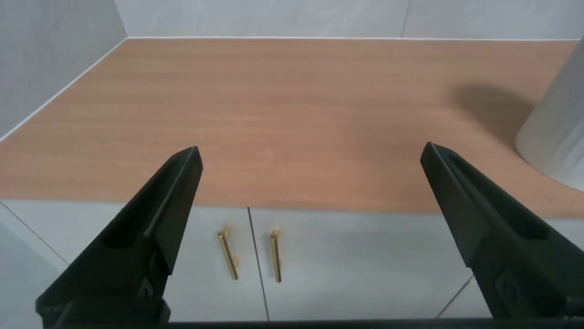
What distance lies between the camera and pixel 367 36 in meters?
0.848

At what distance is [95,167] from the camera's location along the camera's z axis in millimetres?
455

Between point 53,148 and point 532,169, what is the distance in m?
0.766

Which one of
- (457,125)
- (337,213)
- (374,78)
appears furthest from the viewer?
(374,78)

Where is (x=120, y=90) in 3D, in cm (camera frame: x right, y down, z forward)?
(-36.4, -16.6, 62.9)

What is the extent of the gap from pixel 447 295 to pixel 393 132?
0.396 meters

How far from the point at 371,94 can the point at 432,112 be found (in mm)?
124

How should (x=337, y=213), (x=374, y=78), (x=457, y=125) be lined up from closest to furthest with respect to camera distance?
1. (x=337, y=213)
2. (x=457, y=125)
3. (x=374, y=78)

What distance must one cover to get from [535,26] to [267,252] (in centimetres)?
94.3

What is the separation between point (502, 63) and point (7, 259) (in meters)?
1.136

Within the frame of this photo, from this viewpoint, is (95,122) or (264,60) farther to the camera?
(264,60)

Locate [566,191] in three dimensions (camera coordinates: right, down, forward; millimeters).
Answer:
(390, 32, 420)

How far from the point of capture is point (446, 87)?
64.7 centimetres

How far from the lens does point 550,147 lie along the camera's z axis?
0.423 metres

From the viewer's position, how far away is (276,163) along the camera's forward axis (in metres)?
0.459

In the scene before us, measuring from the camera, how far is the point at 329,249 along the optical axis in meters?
0.502

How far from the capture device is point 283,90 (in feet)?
2.067

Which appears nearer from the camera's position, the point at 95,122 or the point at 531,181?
the point at 531,181

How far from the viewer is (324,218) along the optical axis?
0.425 metres

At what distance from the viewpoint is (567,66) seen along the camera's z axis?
395 millimetres

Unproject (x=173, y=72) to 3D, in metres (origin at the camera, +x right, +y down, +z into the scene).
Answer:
(-0.275, -0.224, 0.692)

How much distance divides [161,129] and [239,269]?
0.298 m

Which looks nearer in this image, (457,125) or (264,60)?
(457,125)
